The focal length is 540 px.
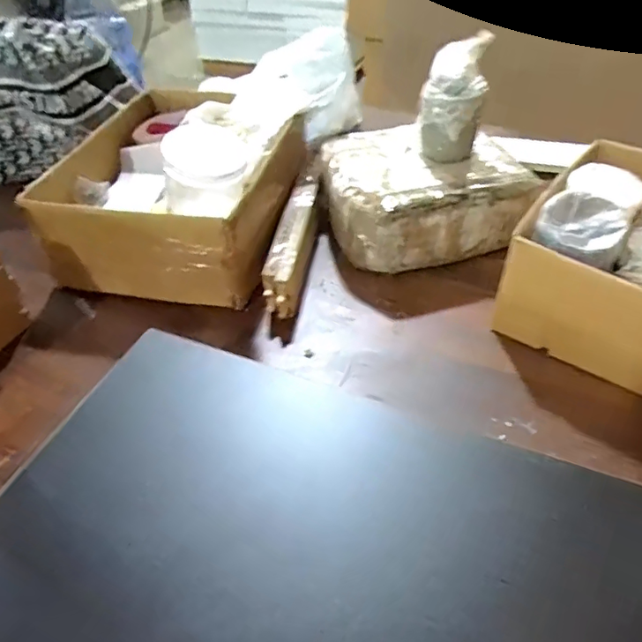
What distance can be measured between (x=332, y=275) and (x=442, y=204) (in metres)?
0.153

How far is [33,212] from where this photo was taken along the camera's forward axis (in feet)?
1.749

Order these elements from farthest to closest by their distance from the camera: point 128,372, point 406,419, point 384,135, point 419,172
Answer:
point 384,135
point 419,172
point 406,419
point 128,372

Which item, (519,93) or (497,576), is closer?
(497,576)

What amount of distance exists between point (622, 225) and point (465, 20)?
4.356 feet

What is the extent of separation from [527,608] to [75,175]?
0.659 m

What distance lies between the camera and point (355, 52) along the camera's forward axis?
1.553 meters

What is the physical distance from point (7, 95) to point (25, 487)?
21.36 inches

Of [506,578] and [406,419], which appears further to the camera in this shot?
[406,419]

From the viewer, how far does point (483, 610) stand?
1.538ft

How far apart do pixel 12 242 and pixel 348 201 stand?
478 mm

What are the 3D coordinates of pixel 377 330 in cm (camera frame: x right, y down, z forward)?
(6.3, 1.0, 60.1)

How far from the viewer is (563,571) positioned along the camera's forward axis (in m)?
0.451

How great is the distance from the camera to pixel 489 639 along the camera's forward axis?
457 millimetres

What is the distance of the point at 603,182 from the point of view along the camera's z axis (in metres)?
0.538

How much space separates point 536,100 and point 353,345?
1.094m

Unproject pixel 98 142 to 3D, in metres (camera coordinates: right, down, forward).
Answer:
(-0.279, -0.224, 0.677)

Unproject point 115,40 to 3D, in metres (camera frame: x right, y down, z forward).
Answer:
(-0.311, -0.426, 0.820)

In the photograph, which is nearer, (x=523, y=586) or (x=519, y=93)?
(x=523, y=586)

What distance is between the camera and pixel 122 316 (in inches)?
24.54

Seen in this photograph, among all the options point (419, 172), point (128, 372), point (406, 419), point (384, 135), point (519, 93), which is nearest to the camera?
point (128, 372)

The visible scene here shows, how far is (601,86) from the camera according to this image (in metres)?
1.326

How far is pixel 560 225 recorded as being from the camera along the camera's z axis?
501 millimetres
